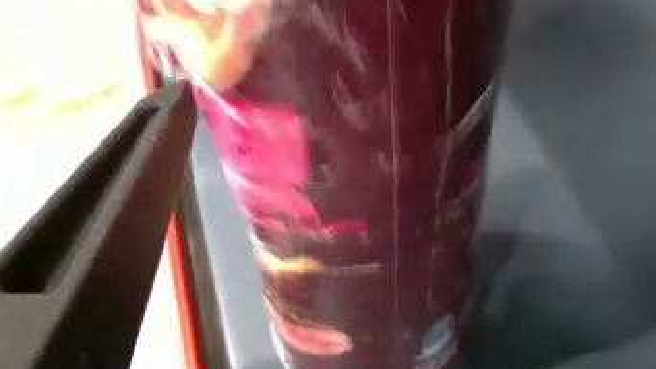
What depth does the camera see point (x=382, y=265) at? Reply in plain English.
The distance between the lens and point (x=382, y=265) is 13.5cm.
What depth does the camera see point (x=235, y=317) at? Reply in plain English.
The distance between the lens and point (x=235, y=317) is 23.4cm.
What depth does the camera see point (x=585, y=321) at? Reply in plain English.
The distance between the lens and point (x=585, y=321) is 21.8cm.
What depth does the camera see point (x=370, y=87) at? Reply in plain English.
The distance between the lens and point (x=370, y=87) is 9.7cm.
